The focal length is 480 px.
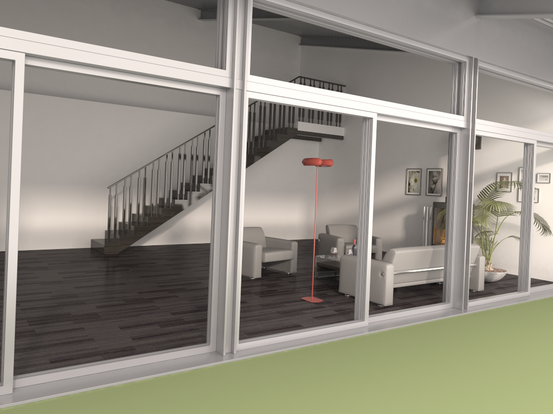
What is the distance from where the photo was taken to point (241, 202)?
13.0ft

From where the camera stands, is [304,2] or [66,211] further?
[66,211]

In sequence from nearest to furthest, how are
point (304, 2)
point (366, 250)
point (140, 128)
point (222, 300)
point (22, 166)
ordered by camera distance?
point (222, 300)
point (304, 2)
point (366, 250)
point (22, 166)
point (140, 128)

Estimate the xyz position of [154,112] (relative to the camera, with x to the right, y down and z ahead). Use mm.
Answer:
(-2687, -1663, 10512)

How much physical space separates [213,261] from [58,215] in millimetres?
6661

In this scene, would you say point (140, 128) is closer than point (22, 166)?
No

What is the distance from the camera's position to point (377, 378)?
11.9ft

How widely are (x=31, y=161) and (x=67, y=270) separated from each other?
117 inches

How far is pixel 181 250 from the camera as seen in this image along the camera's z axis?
32.4 feet

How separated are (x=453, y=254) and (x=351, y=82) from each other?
7.27 meters

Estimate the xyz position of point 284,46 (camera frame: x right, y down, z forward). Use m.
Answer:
(0.24, -4.06, 13.68)

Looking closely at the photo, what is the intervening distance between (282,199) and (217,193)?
8.60 m

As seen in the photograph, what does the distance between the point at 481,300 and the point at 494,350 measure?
1.79 metres

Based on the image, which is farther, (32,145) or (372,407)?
(32,145)

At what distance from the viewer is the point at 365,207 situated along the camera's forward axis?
4.93 metres

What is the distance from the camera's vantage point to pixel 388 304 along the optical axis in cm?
579

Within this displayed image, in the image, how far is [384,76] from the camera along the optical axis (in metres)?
11.3

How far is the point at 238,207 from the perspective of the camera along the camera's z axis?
397cm

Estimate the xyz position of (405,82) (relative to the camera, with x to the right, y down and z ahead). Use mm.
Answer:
(2906, -2381, 10754)

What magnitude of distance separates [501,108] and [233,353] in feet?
23.9

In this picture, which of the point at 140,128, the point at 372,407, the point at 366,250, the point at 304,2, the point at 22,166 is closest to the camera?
the point at 372,407

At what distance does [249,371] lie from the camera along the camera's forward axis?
367cm

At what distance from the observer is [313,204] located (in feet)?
43.1
